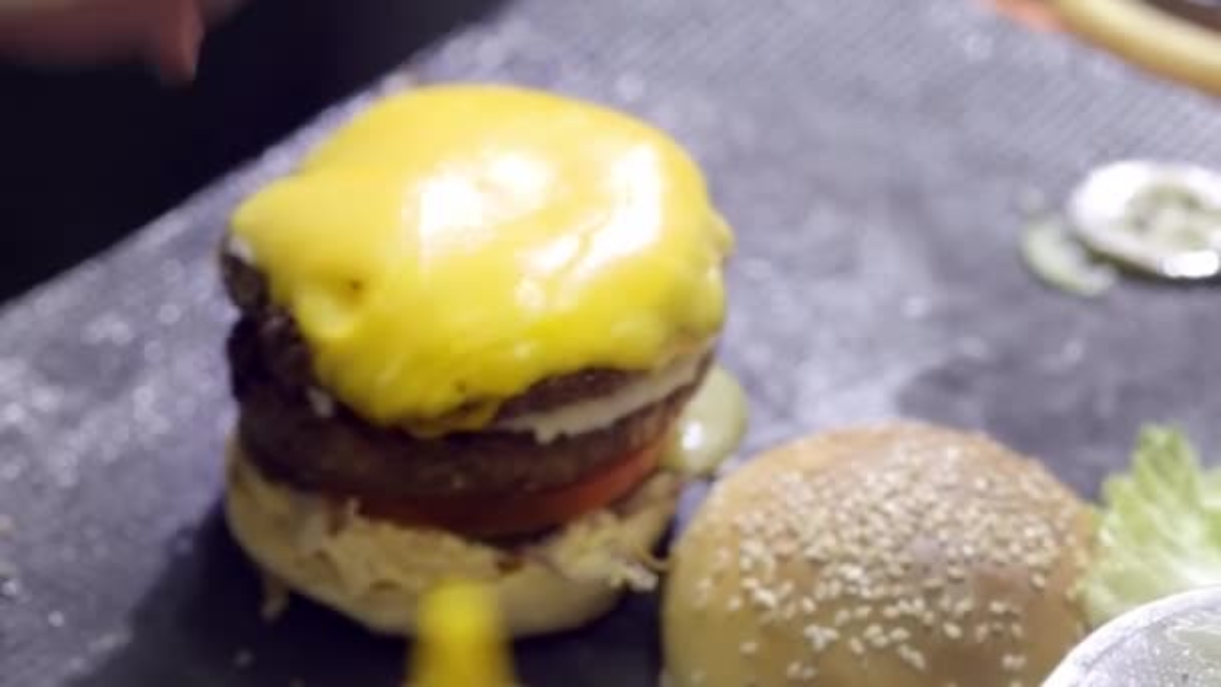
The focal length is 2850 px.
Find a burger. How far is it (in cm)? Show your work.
Pixel: (470, 354)
Edge pixels: (350, 615), (583, 105)
Size in pixels = √((583 - 350)² + (615 - 105)²) = 561 px
Real size ≈ 12.5 cm
Distance = focal length × real size / size in pixels = 2850 × 12.5 / 561 = 63.5 cm
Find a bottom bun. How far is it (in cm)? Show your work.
Pixel: (438, 557)
Edge pixels: (237, 541), (655, 577)
Size in pixels = √((655 - 237)² + (577 - 541)²) = 420 px
Real size ≈ 9.6 cm
Distance = focal length × real size / size in pixels = 2850 × 9.6 / 420 = 65.1 cm
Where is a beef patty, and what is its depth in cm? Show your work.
Pixel: (398, 450)
Edge pixels: (233, 390), (659, 438)
Size in pixels = √((659 - 233)² + (438 - 390)²) = 429 px
Real size ≈ 9.5 cm
Distance = focal length × real size / size in pixels = 2850 × 9.5 / 429 = 63.1 cm
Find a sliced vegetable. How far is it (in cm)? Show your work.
Pixel: (709, 426)
Edge pixels: (685, 473), (731, 376)
Size in pixels = √((731 - 685)² + (473 - 376)²) = 107 px
Real size ≈ 2.6 cm
Distance = focal length × real size / size in pixels = 2850 × 2.6 / 107 = 69.3 cm
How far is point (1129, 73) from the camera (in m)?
0.84
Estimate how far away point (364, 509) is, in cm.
64.1
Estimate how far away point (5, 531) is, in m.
0.68
